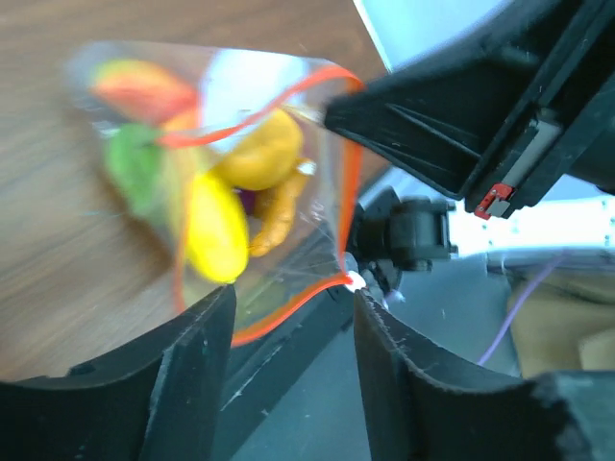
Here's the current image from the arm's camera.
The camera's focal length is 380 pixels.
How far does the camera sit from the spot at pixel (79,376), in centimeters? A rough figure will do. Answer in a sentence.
Measured from the camera, the spot at pixel (79,376) is 6 centimetres away.
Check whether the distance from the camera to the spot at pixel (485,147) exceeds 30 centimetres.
Nope
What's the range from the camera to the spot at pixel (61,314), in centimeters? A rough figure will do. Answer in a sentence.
Looking through the camera, the spot at pixel (61,314) is about 33 centimetres away.
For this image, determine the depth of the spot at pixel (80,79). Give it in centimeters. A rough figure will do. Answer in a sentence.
In this image, the depth of the spot at pixel (80,79) is roughly 35 centimetres.
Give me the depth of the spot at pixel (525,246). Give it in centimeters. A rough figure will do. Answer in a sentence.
The picture puts the spot at pixel (525,246) at a depth of 40 centimetres.
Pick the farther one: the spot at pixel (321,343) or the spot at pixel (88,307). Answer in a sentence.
As for the spot at pixel (321,343) and the spot at pixel (88,307), the farther away is the spot at pixel (321,343).
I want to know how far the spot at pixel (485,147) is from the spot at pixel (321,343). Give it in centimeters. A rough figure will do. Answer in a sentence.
The actual distance between the spot at pixel (485,147) and the spot at pixel (321,343) is close to 38 centimetres.
